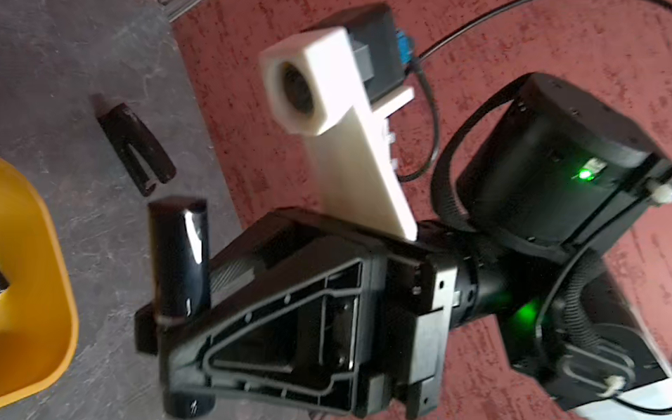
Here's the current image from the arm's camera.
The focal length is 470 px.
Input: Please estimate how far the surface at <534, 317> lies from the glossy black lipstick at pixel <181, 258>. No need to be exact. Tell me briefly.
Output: approx 19 cm
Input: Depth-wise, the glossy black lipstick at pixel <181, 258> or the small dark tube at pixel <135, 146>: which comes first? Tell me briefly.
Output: The glossy black lipstick.
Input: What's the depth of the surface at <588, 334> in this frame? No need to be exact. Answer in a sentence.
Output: The surface at <588, 334> sits about 26 cm away.
